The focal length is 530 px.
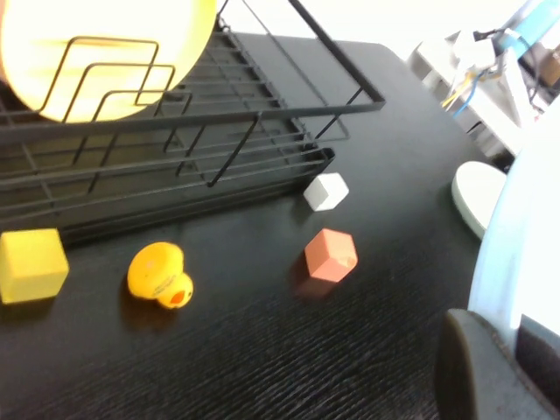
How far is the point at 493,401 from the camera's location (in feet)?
0.255

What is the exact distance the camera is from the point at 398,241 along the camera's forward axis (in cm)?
66.8

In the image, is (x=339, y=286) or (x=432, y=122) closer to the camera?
(x=339, y=286)

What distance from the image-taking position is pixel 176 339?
418 millimetres

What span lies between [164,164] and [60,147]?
0.097 m

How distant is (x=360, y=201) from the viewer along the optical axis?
685 mm

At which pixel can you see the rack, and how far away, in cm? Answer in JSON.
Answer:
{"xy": [220, 115], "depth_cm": 40.7}

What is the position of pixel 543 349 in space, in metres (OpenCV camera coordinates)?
(0.047, 0.023, 0.093)

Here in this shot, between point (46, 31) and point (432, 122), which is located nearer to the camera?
point (46, 31)

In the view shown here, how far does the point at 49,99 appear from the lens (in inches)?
17.49

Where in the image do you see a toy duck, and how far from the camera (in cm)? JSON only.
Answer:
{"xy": [158, 274], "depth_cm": 40.6}

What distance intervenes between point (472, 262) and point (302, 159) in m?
0.282

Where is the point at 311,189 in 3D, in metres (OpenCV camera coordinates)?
(0.041, -0.032, 0.616)

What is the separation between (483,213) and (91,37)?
2.029 feet

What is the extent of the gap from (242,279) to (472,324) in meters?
0.399

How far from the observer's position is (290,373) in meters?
0.453

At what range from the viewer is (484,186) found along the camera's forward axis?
89.1cm

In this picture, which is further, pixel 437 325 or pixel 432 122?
pixel 432 122

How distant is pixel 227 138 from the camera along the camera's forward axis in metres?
0.598
